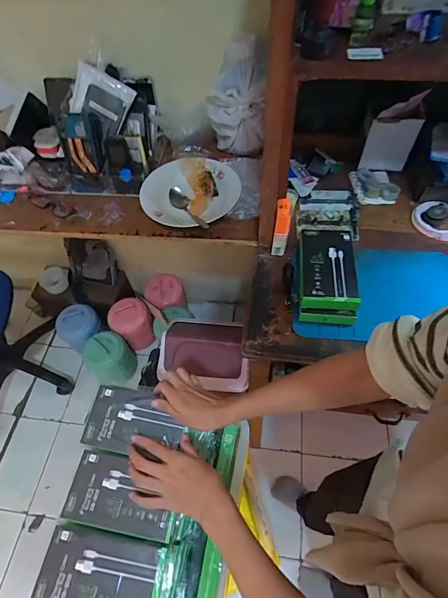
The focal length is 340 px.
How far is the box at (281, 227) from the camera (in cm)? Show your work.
Edges: (285, 197), (278, 256)
Actual size: about 11.0 cm
Apparent size = sqrt((285 - 278)^2 + (256 - 197)^2) = 59 px
Depth = focal length * actual size / apparent size = 340 * 11.0 / 59 = 63.4 cm
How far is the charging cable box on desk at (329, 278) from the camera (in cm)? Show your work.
Edges: (329, 230), (329, 324)
Actual size: about 16.5 cm
Apparent size = 324 - 230 = 94 px
Depth = focal length * actual size / apparent size = 340 * 16.5 / 94 = 59.7 cm
